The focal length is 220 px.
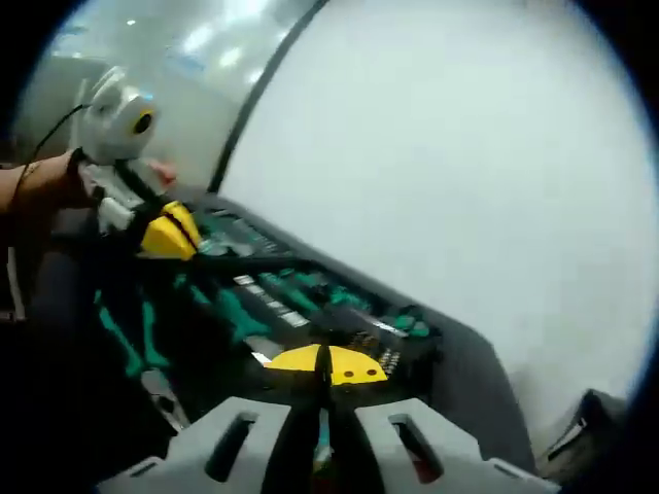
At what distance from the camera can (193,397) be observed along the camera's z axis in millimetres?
82

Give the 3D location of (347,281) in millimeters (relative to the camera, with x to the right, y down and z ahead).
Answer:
(36, 64, 394)

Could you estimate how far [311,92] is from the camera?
0.711 meters

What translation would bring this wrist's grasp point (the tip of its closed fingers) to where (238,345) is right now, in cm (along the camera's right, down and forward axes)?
(-7.8, 1.9, 1.4)

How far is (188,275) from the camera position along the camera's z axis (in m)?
0.197

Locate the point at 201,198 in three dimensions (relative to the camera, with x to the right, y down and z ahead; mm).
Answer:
(-499, -191, 744)

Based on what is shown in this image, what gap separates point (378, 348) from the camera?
20.9cm

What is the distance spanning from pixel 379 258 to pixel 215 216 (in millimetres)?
434

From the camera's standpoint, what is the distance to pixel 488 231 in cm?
44.3

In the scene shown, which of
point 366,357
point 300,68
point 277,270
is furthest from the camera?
point 300,68

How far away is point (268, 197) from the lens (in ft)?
2.616

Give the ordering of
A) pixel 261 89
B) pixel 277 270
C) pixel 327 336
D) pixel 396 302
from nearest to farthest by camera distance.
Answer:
pixel 327 336 → pixel 277 270 → pixel 396 302 → pixel 261 89

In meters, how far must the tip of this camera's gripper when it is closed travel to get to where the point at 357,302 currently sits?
0.195

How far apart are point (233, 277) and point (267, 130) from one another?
0.803 m

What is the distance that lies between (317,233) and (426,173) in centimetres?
37.6

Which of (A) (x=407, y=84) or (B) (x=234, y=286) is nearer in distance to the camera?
(B) (x=234, y=286)

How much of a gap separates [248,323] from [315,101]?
32.17 inches

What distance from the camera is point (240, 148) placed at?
35.42 inches

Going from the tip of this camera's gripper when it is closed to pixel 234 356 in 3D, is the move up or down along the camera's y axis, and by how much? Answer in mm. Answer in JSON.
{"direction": "down", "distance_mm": 22}

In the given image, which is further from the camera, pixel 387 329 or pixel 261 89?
pixel 261 89

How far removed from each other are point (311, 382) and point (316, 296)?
0.210 meters

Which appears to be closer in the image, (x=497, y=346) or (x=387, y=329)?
(x=387, y=329)

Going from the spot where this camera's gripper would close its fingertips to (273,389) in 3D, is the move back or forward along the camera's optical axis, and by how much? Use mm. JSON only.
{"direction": "back", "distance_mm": 63}

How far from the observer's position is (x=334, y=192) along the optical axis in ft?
2.170

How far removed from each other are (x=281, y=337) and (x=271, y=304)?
0.053m

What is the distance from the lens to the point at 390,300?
40.8 centimetres

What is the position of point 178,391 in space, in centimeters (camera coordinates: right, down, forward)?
(-8.4, 8.2, 8.0)
